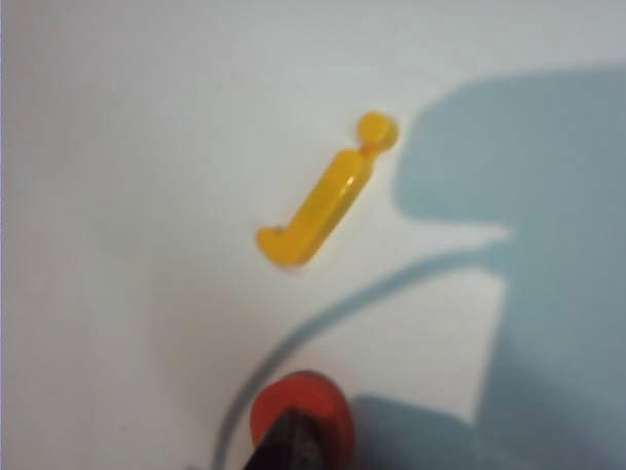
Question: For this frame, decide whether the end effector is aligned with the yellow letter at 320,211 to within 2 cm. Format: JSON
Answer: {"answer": false}

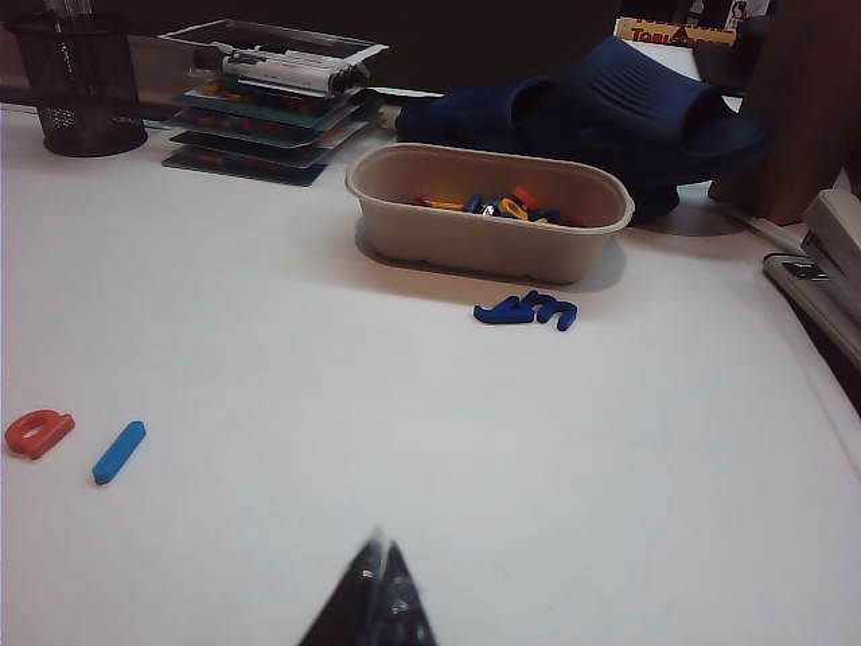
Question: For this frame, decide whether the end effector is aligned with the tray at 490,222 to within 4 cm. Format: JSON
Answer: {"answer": false}

